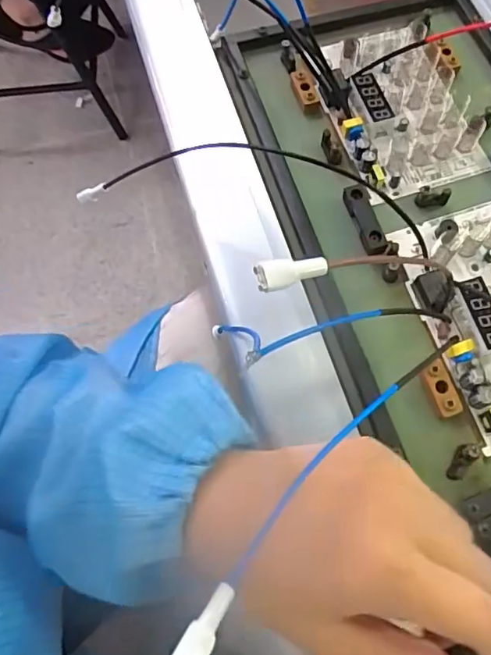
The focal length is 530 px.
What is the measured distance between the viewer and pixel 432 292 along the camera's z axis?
29.2cm

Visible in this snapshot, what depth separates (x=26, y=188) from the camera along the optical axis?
1.221 metres

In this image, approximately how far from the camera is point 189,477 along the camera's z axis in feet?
0.804

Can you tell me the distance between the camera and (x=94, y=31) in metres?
1.085

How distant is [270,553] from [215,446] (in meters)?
0.055

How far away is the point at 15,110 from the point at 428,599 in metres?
1.315

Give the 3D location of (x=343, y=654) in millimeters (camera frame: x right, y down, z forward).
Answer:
(39, 119, 219)

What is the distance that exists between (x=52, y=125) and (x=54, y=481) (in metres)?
1.150

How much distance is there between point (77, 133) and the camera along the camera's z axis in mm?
1237

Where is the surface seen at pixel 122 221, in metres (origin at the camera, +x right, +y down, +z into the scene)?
(-0.266, -0.245, 1.198)

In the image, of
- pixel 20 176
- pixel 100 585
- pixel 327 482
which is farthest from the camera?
pixel 20 176

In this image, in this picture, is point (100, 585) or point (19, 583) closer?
point (100, 585)

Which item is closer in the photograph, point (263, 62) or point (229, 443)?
point (229, 443)

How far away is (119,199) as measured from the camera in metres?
1.198

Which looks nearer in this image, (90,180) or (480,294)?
(480,294)

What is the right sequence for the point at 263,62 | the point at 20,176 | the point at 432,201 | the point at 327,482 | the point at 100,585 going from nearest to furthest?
the point at 327,482 < the point at 100,585 < the point at 432,201 < the point at 263,62 < the point at 20,176

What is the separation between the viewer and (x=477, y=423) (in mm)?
285

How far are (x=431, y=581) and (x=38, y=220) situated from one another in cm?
116.9

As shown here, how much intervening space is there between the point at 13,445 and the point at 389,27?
1.197ft

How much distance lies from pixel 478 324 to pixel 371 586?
149 millimetres

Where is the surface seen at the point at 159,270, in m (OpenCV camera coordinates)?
(-0.171, -0.128, 1.129)

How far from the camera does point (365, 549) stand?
201 millimetres

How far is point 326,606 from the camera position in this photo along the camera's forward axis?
8.32 inches
